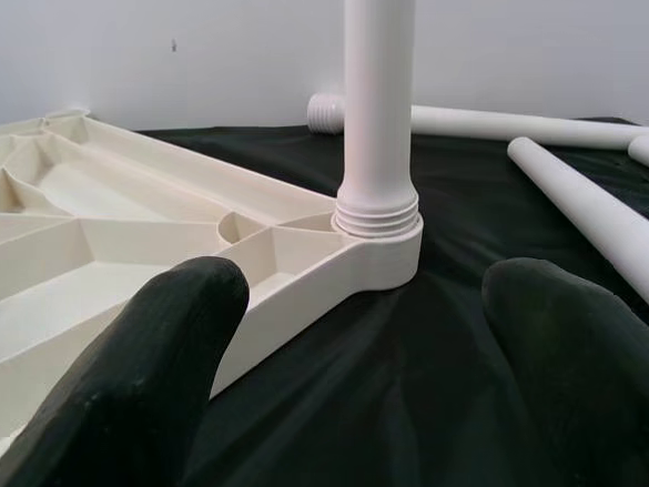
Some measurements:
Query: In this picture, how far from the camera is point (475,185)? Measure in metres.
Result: about 0.430 m
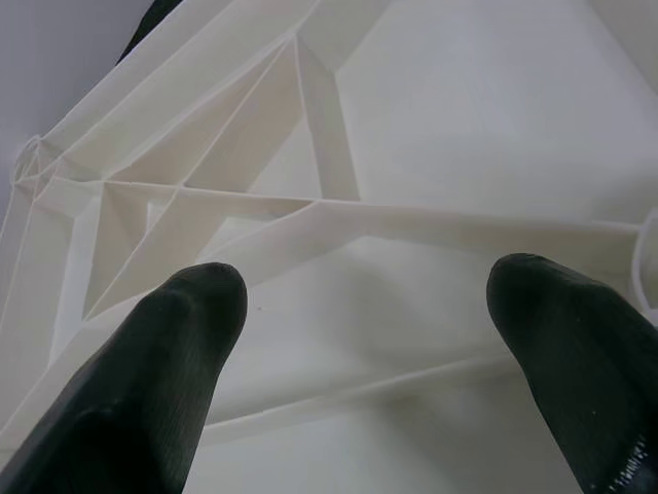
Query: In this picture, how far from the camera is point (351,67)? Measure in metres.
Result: about 0.206 m
